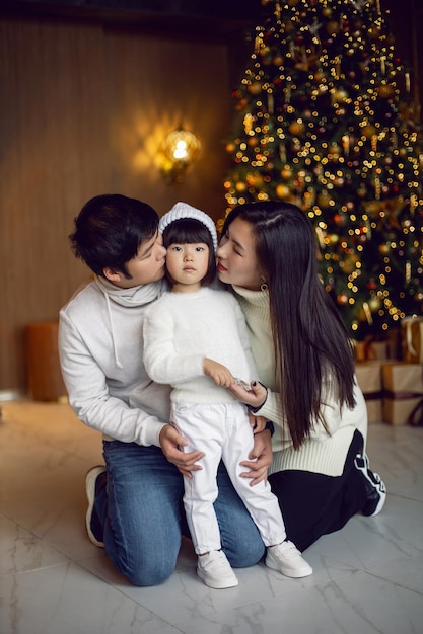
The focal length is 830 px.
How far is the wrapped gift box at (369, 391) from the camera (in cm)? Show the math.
Opposite edges: (368, 362), (370, 424)
True size ≈ 32.8 cm
Apparent size = √((370 - 368)² + (424 - 362)²) = 62 px
Distance from the camera = focal length × true size / apparent size = 830 × 32.8 / 62 = 439.1 cm
